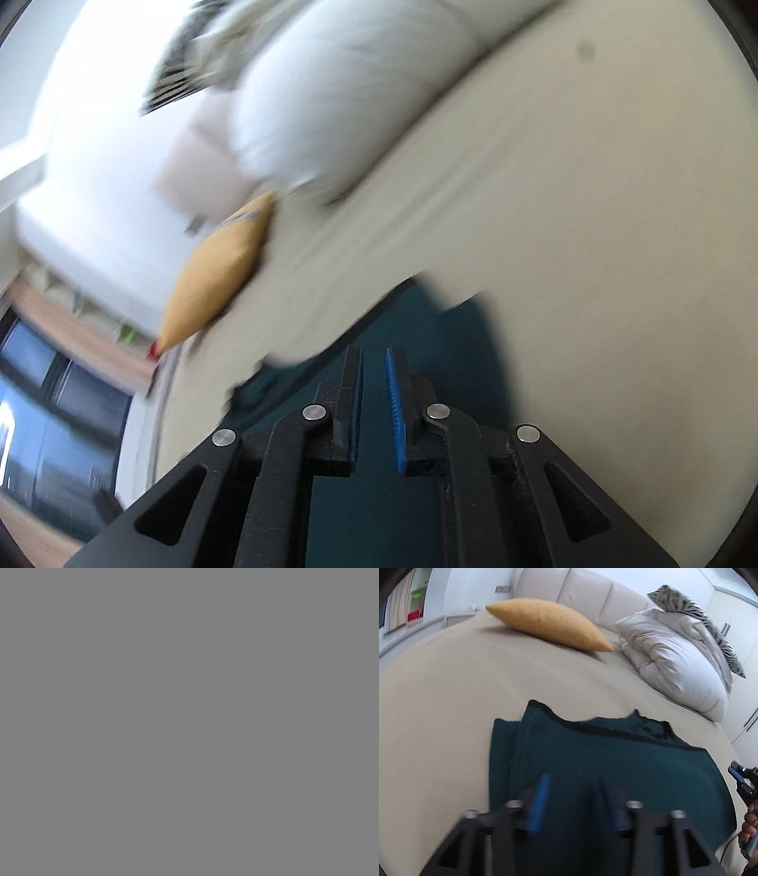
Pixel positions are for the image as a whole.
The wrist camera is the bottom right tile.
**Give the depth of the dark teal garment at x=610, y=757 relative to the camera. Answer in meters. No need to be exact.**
0.15 meters

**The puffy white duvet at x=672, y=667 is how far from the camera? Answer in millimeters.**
390 millimeters

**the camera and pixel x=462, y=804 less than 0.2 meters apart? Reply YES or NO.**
YES

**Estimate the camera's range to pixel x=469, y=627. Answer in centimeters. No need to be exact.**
39 centimeters

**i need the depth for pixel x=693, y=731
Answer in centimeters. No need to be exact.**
37 centimeters

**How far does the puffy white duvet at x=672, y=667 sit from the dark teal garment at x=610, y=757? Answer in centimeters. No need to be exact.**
44 centimeters

